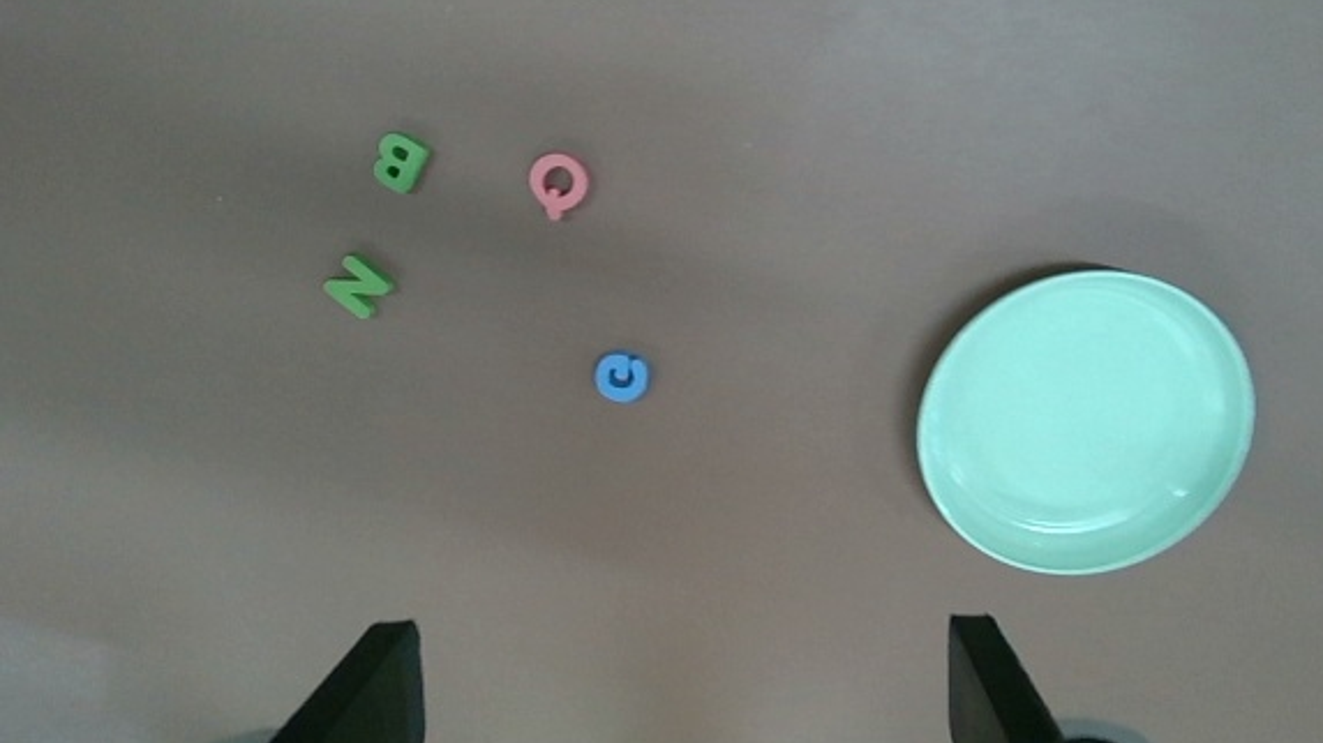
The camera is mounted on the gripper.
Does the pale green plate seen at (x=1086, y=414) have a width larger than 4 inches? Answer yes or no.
Yes.
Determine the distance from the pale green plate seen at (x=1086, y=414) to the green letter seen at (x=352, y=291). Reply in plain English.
Straight-line distance, the pale green plate seen at (x=1086, y=414) to the green letter seen at (x=352, y=291): 17.9 inches.
